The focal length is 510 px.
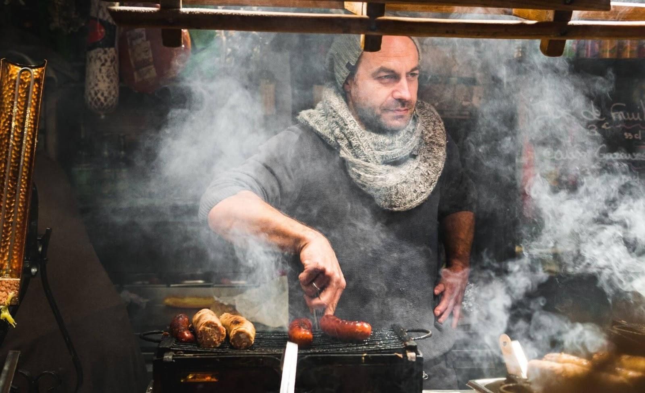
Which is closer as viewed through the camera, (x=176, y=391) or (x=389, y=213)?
(x=176, y=391)

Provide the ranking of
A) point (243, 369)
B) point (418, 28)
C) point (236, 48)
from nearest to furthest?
point (418, 28) < point (243, 369) < point (236, 48)

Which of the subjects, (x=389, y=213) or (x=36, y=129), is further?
(x=389, y=213)

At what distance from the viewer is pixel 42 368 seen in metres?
3.62

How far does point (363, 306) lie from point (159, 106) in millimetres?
2143

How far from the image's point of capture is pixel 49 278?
3.73 m

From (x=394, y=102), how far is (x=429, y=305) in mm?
1628

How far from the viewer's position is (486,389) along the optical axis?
9.59 ft

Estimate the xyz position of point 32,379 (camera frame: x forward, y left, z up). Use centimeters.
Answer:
(320, 181, -114)

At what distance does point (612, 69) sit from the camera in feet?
13.6

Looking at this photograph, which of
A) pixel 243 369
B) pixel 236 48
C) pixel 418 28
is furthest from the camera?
pixel 236 48

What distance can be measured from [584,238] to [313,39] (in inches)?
109

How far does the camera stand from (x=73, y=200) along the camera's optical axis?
12.3 ft

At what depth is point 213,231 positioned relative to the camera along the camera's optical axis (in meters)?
3.89

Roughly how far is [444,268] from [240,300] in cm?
164

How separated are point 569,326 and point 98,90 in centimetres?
414

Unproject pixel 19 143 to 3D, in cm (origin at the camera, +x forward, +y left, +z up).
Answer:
(306, 181, 32)

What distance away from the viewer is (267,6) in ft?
7.50

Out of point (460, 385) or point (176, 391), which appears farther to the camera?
point (460, 385)

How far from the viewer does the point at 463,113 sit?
404 cm

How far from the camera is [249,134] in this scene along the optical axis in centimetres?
391

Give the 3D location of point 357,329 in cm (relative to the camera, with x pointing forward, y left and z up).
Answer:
(300, -21, -77)

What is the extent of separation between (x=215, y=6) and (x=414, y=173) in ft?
6.30
